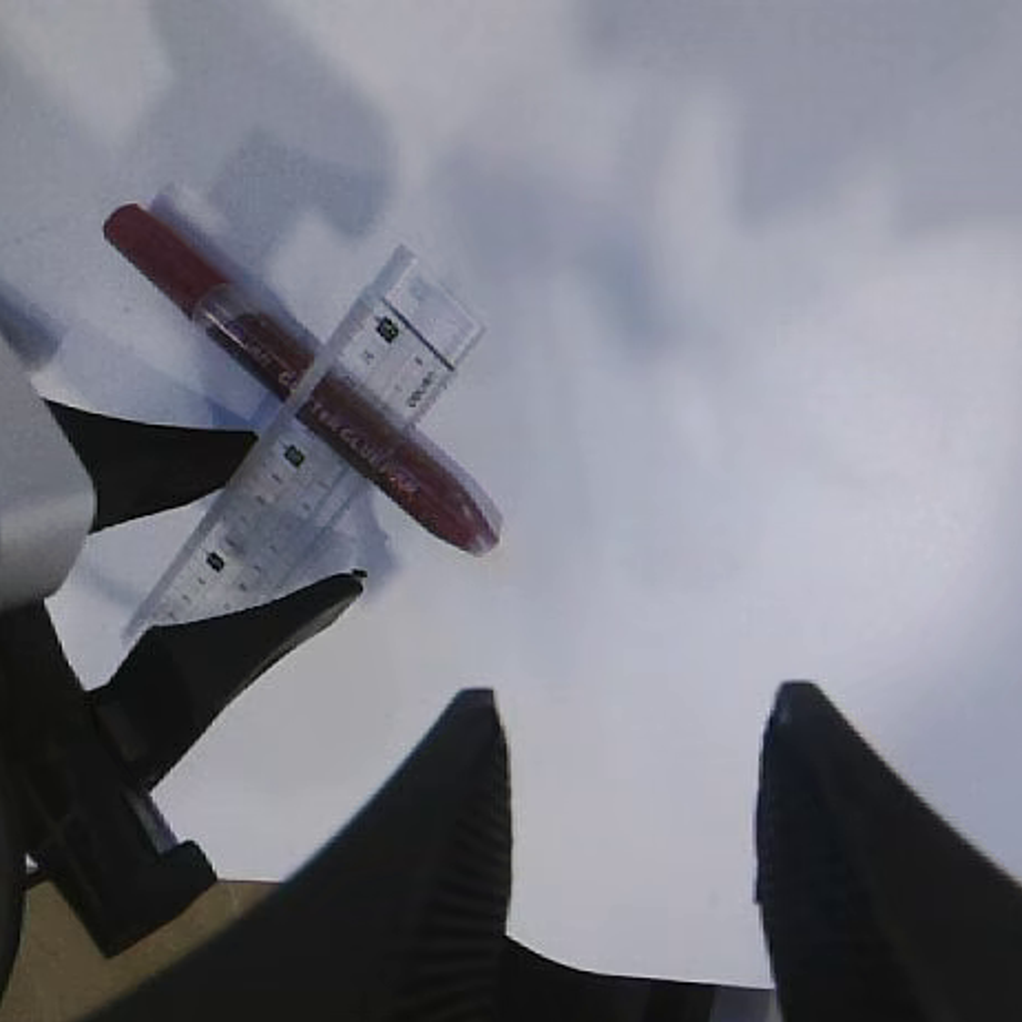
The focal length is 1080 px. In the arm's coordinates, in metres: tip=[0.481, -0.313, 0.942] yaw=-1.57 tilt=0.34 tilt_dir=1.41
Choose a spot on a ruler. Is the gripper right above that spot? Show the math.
Ruler: at (290, 465)
Going straight down, the gripper lands at: (826, 380)
Offset right in the image ≈ -0.140 m
Offset up in the image ≈ -0.034 m
Image right, in the arm's axes = (cos(yaw), sin(yaw)) = (cos(-1.57), sin(-1.57)) = (0.001, -1.000)
Image up, in the arm's axes = (-sin(yaw), cos(yaw)) = (1.000, 0.001)
Move = offset right * image right + offset up * image up = -0.140 * (0.001, -1.000) + (-0.034) * (1.000, 0.001) = (-0.034, 0.140) m
New position = tip + move = (0.481, -0.313) + (-0.034, 0.140) = (0.447, -0.173) m
Length of the move = sqrt((-0.034)^2 + 0.140^2) = 0.144 m
Lined up (within 0.02 m)? 0.144 >= 0.02, so no
